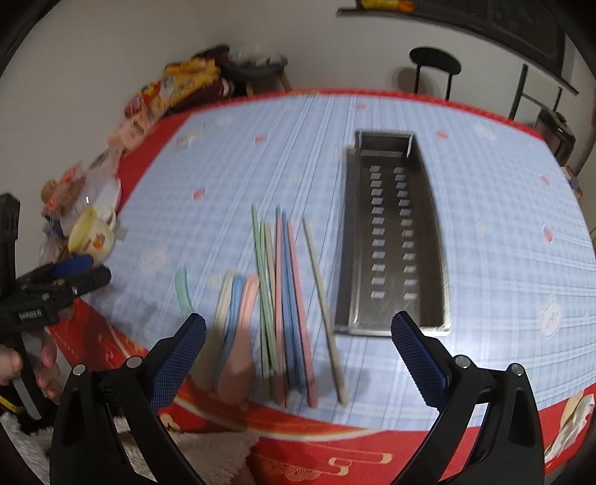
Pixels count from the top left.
Q: In this image, is the perforated metal tray at pixel (x=394, y=238) over 10 cm away from the camera?
a. Yes
b. No
A: a
Q: how far away is the spot at (x=137, y=365) from the camera in this shot
a. 2.6 cm
b. 9.4 cm
c. 6.1 cm
d. 4.0 cm
A: c
Q: Give me the depth of the spot at (x=297, y=109).
a. 93.9 cm
b. 44.6 cm
A: b
